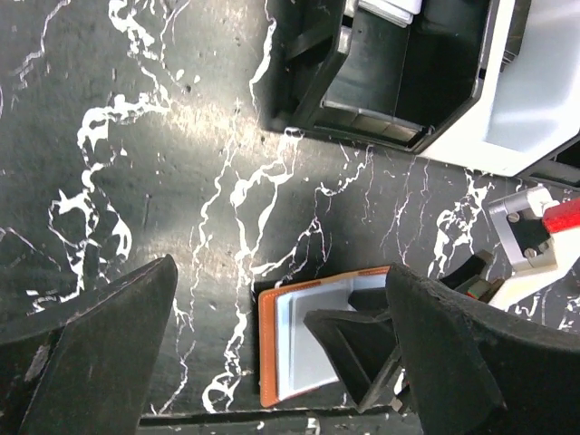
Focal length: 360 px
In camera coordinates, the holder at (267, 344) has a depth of 29.5 cm.
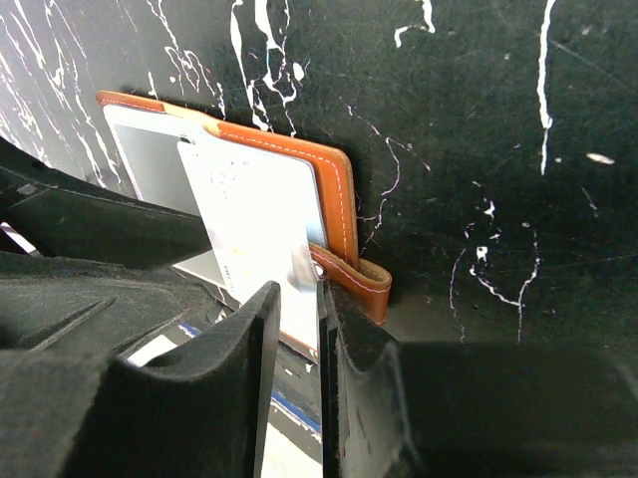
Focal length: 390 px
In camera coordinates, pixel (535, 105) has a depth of 7.8 cm.
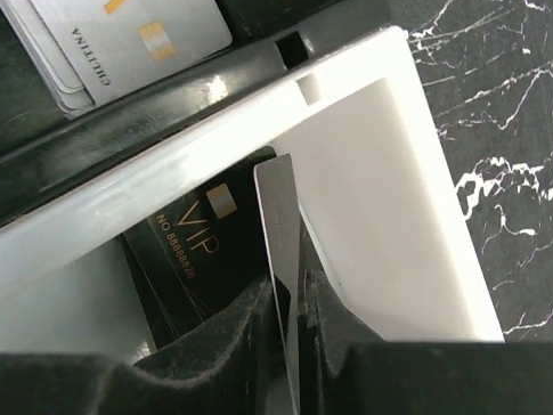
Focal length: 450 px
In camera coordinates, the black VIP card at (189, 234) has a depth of 15.9 cm.
